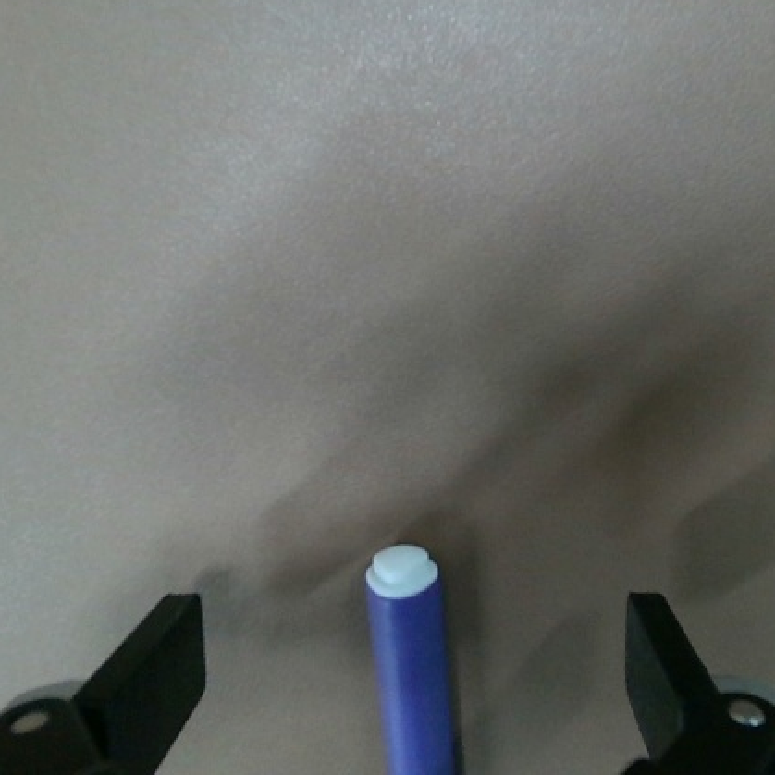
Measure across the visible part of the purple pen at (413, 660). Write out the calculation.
True size: about 1.6 cm
Endpoints: (376, 665), (447, 657)
Size in pixels = sqrt((447 - 376)^2 + (665 - 657)^2) = 71 px
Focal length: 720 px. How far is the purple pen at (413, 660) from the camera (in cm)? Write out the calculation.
Distance = focal length * true size / size in pixels = 720 * 1.6 / 71 = 16.2 cm
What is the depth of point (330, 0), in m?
0.13
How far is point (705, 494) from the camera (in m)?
0.15
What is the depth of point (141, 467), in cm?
15.0
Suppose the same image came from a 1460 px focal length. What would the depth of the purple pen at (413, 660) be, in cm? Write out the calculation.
Distance = focal length * true size / size in pixels = 1460 * 1.6 / 71 = 32.9 cm
